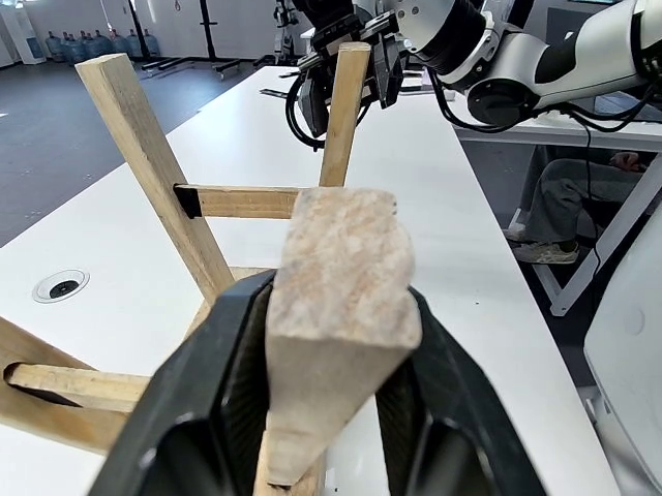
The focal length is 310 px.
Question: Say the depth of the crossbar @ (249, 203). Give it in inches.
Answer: 7.8

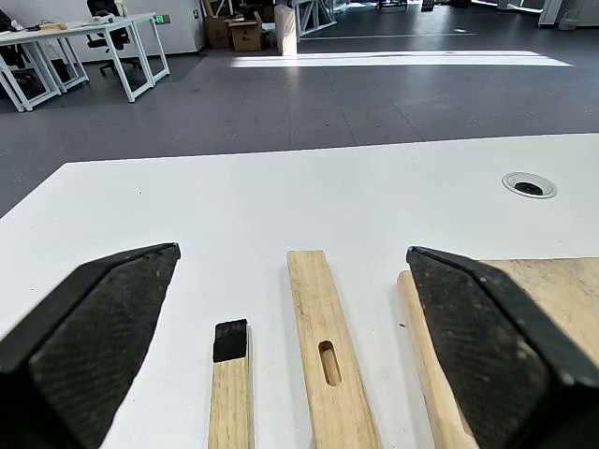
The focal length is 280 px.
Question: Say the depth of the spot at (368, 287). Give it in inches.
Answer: 10.2

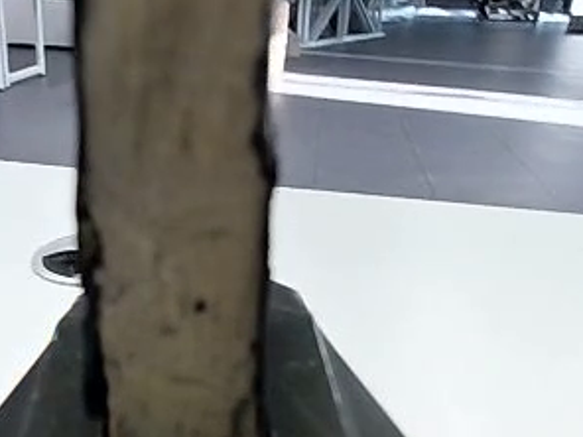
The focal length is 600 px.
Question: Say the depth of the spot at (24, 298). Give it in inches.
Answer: 9.7

